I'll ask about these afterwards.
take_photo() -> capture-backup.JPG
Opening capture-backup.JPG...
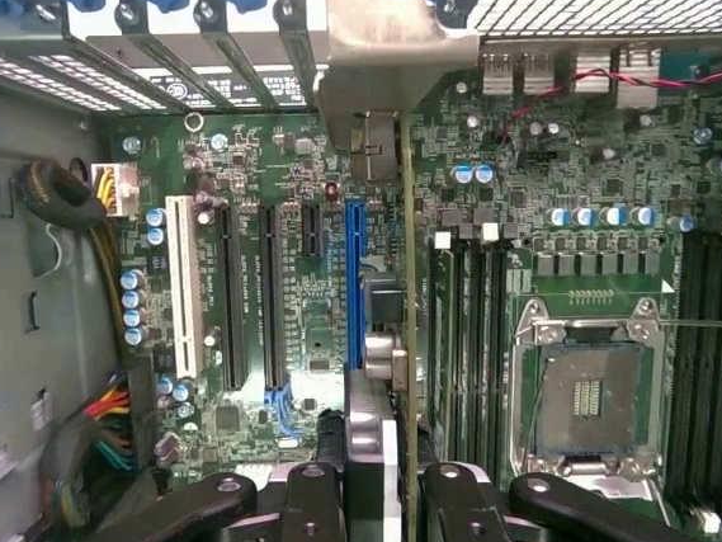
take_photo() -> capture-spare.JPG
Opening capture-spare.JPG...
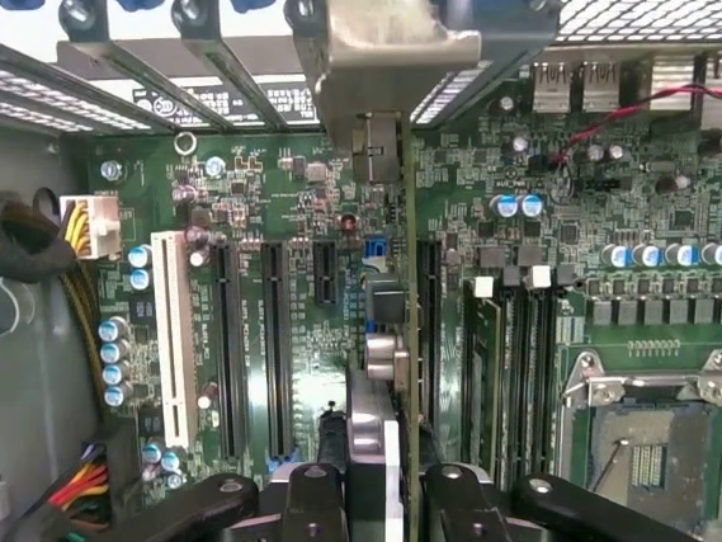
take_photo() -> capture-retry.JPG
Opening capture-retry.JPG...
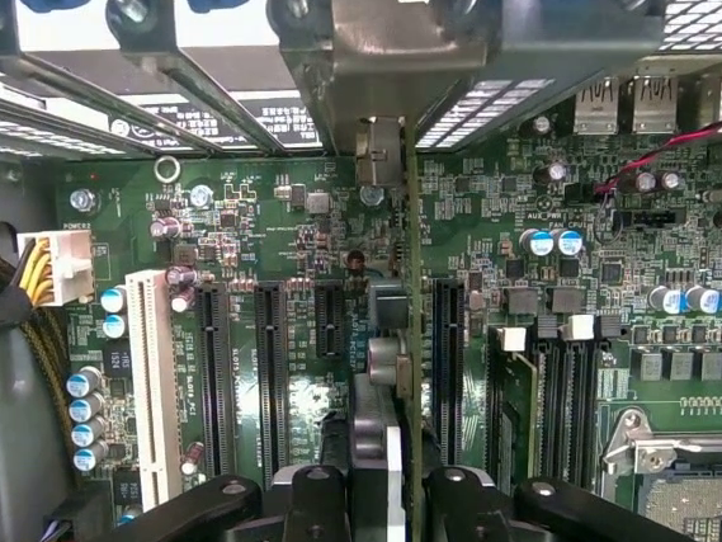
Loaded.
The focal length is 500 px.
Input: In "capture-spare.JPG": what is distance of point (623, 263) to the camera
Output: 19.7 cm
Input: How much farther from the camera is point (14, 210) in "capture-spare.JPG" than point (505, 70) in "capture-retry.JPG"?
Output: 8.1 cm
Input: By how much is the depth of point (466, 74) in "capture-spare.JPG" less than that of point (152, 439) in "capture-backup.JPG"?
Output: 12.8 cm
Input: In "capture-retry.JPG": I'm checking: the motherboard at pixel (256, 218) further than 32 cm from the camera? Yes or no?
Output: no
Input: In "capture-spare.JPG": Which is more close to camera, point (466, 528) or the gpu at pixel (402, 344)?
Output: point (466, 528)
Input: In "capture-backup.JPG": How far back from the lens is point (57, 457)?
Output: 18.4 cm
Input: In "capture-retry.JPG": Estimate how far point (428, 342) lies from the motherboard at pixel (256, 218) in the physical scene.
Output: 7.3 cm
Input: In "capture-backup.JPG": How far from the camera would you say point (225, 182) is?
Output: 23.5 cm
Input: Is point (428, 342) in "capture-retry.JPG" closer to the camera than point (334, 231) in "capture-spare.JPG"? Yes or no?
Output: yes
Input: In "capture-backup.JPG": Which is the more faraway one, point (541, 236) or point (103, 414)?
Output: point (541, 236)
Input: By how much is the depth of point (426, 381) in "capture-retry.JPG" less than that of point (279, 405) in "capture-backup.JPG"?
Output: 6.1 cm
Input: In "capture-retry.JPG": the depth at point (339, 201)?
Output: 17.1 cm
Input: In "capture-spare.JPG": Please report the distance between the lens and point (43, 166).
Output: 17.8 cm
